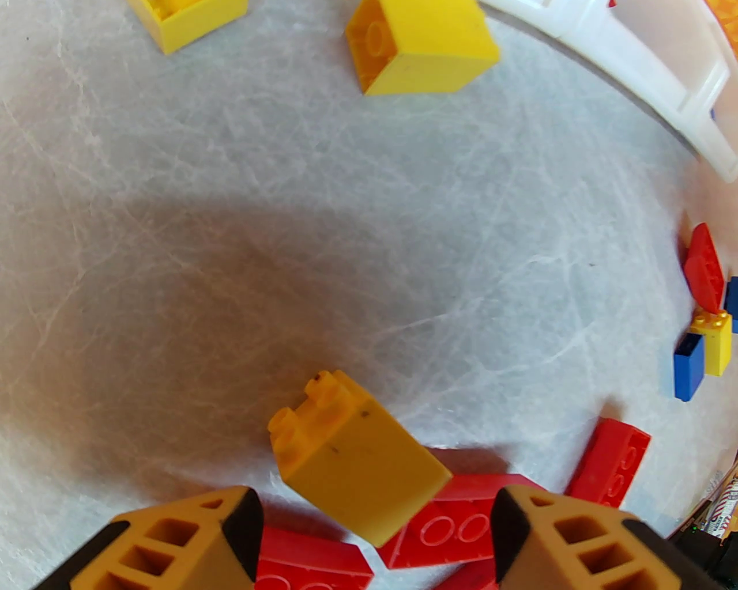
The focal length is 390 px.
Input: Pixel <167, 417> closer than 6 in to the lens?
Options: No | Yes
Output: Yes
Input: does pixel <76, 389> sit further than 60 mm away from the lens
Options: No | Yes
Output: Yes
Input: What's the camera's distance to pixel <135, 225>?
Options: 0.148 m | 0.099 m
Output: 0.099 m
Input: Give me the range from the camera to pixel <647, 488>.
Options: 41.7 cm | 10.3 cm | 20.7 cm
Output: 20.7 cm
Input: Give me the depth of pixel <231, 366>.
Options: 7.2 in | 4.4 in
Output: 4.4 in
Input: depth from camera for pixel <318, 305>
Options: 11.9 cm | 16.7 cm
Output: 11.9 cm
